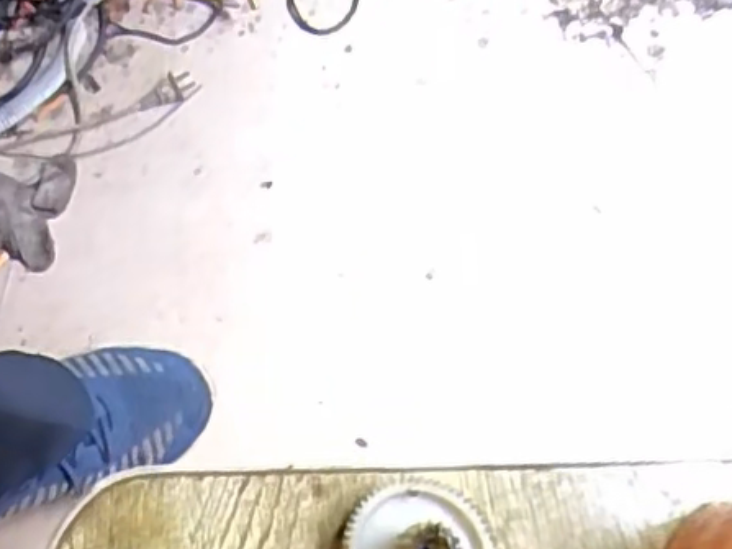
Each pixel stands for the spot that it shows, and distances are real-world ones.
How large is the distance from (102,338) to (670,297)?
49.8 centimetres

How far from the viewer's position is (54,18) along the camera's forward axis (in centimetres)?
86.4

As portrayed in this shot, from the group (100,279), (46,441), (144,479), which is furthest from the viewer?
(100,279)

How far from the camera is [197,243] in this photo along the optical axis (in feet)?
2.657

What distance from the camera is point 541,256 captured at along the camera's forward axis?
858 mm

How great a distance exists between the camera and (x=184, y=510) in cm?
29.5

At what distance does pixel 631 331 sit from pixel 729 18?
1.199 feet

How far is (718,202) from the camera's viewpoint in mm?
919

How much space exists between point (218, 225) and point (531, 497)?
0.544 meters

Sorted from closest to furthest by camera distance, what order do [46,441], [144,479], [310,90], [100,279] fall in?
[144,479] < [46,441] < [100,279] < [310,90]

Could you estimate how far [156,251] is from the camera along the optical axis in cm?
80.5

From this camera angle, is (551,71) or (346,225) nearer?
(346,225)

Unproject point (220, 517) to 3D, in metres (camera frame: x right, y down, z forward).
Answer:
(-0.047, 0.077, 0.297)

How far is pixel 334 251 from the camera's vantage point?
32.51 inches

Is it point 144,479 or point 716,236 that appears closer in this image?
point 144,479

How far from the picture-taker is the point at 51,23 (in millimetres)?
865

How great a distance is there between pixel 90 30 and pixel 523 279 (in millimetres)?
474

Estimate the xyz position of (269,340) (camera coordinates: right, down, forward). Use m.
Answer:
(-0.084, 0.056, 0.794)

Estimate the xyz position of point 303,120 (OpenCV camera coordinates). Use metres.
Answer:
(-0.059, -0.144, 0.863)

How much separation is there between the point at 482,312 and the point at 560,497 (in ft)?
1.703

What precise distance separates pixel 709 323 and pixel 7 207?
62.4cm

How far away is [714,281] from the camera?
2.924ft

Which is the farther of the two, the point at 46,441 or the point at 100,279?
the point at 100,279
